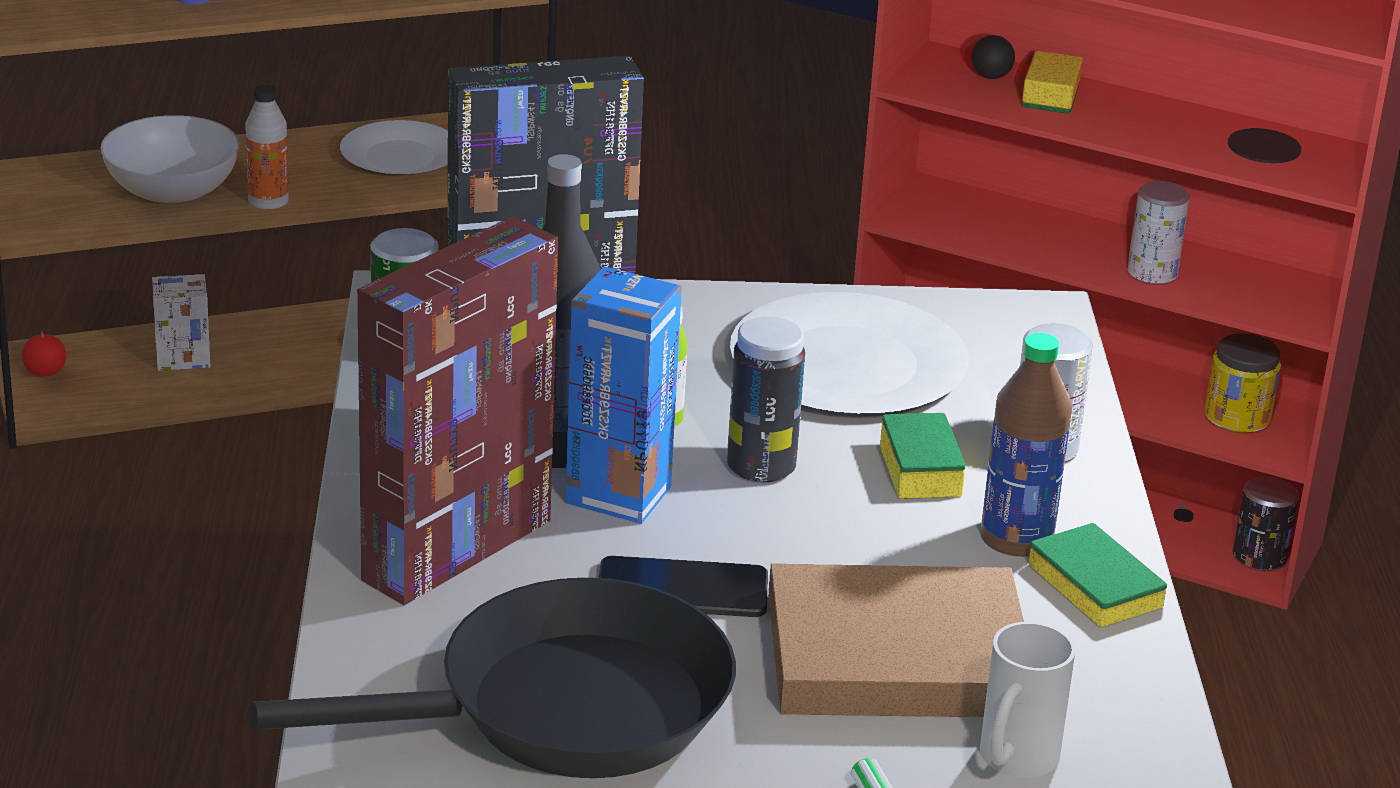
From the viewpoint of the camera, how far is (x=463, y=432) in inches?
97.04

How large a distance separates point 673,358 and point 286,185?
152.8 centimetres

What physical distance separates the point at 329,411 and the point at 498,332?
172.1cm

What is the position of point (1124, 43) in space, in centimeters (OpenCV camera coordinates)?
(55.4, -45.7, 375.5)

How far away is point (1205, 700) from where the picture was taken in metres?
2.435

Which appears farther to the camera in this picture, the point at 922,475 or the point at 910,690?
the point at 922,475

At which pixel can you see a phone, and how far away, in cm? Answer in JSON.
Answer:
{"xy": [697, 582], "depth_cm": 253.2}

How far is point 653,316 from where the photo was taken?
2.513 meters

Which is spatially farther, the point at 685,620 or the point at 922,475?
the point at 922,475

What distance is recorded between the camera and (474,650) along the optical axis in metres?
2.404

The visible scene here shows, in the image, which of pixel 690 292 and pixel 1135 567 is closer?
pixel 1135 567

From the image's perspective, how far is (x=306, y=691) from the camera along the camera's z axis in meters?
2.384

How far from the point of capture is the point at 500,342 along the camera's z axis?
8.061ft

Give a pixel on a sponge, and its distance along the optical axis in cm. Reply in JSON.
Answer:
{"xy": [922, 455], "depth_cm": 267.7}

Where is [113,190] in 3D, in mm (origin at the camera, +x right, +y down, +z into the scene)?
(-818, -284, 4014)

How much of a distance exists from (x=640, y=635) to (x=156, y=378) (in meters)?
1.866

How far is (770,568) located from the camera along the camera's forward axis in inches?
99.03

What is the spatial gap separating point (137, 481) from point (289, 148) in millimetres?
546

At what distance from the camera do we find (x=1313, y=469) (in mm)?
3709
